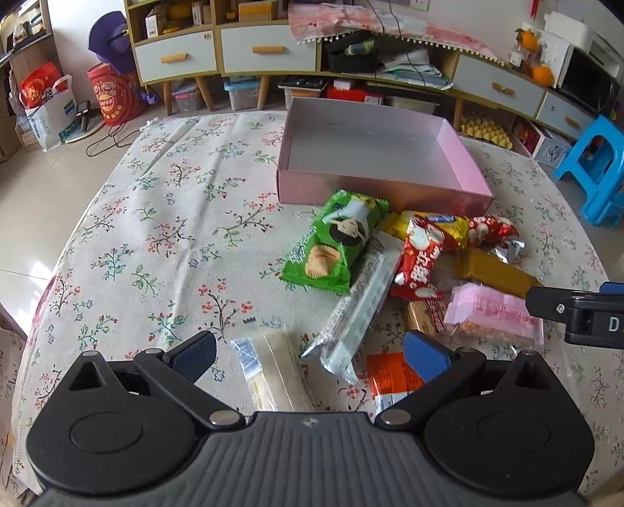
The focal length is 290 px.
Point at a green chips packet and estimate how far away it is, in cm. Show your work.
Position in the image: (323, 256)
Endpoints: (309, 228), (360, 252)
Span in pixels = √((360 - 309)² + (252 - 228)²) = 56 px
Actual span ≈ 4.8 cm
Distance from the camera = focal length × actual span / span in pixels = 290 × 4.8 / 56 = 24.9 cm
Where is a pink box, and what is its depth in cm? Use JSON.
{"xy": [404, 157], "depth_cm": 38.7}
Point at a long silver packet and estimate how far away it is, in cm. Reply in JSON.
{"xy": [336, 344], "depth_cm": 20.2}
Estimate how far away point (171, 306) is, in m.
0.242
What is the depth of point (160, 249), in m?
0.275
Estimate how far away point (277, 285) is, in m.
0.259
